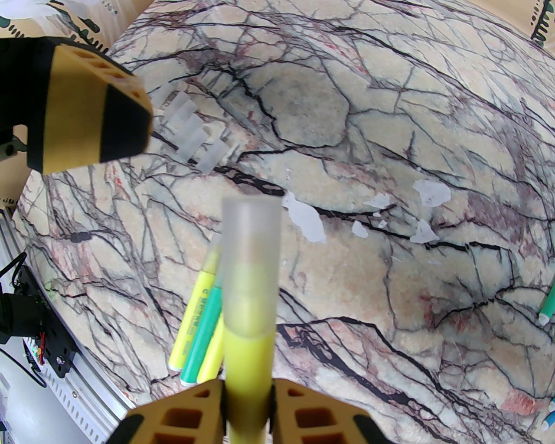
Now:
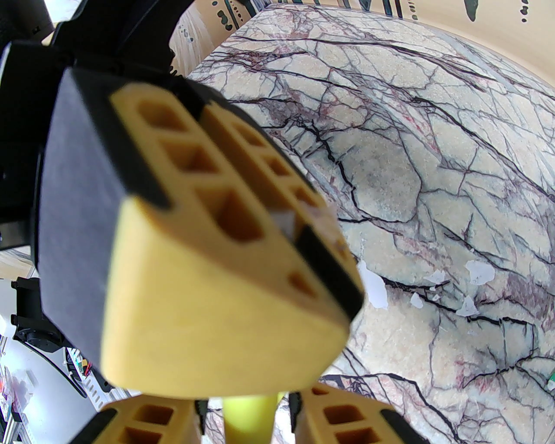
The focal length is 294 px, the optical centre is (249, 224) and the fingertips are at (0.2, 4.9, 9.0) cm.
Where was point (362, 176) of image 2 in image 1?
[282, 106]
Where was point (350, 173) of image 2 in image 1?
[269, 105]
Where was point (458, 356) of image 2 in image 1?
[422, 290]
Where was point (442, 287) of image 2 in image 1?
[389, 211]
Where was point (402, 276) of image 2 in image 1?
[338, 204]
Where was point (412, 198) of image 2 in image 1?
[340, 121]
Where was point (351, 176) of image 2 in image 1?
[270, 107]
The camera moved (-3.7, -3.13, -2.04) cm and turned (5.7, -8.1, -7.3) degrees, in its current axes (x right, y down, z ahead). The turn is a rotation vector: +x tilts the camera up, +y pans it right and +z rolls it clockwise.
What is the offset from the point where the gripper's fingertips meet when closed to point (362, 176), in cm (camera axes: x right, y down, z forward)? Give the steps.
Same point in image 1: (282, 106)
Lens distortion: too large to triangulate
Depth: about 29.6 cm
Right of the camera: about 12.1 cm
Down from the camera: about -5.2 cm
Offset = (right, down, depth) - fingertips = (12.1, -5.2, 29.6) - (0.2, 4.9, 9.0) = (11.9, -10.1, 20.6) cm
If I closed now, would that point be between the fingertips? no
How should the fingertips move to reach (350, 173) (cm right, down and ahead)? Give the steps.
Same point in image 1: (269, 105)
Lens distortion: too large to triangulate
Depth: about 30.4 cm
Right of the camera: about 11.0 cm
Down from the camera: about -5.6 cm
Offset = (right, down, depth) - fingertips = (11.0, -5.6, 30.4) - (0.2, 4.9, 9.0) = (10.8, -10.5, 21.4) cm
If I closed now, would that point be between the fingertips? no
